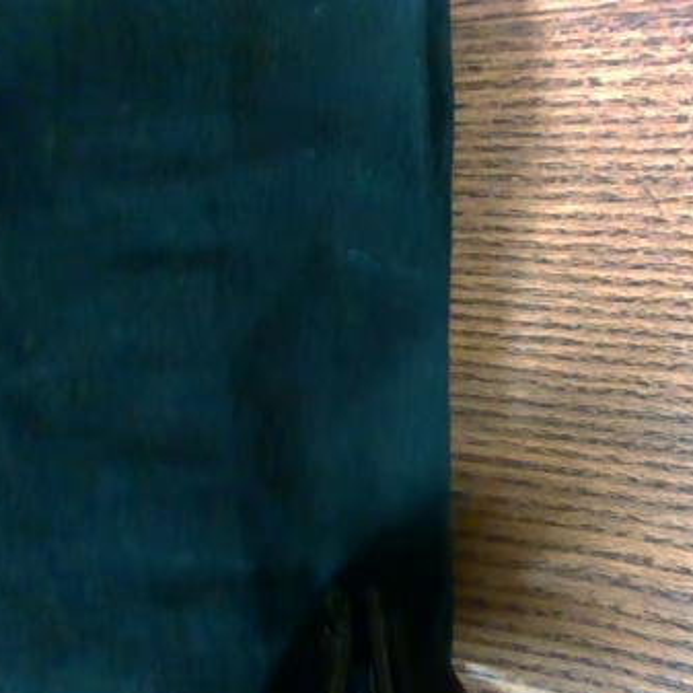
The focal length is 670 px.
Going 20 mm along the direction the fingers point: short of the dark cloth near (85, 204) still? Yes
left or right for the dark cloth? Left, no doubt.
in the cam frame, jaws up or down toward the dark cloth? Looks like up.
